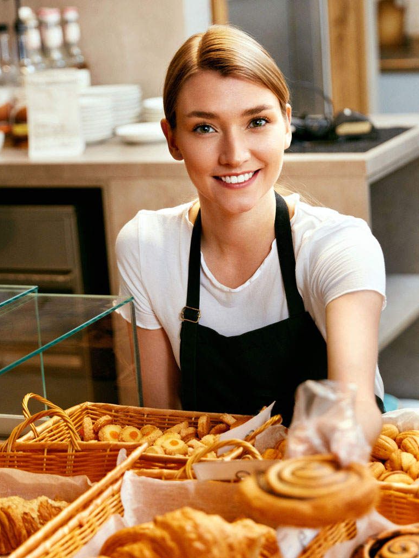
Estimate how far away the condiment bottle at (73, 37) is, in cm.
261.7
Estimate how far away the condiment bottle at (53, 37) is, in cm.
252.5
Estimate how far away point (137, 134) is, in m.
2.39
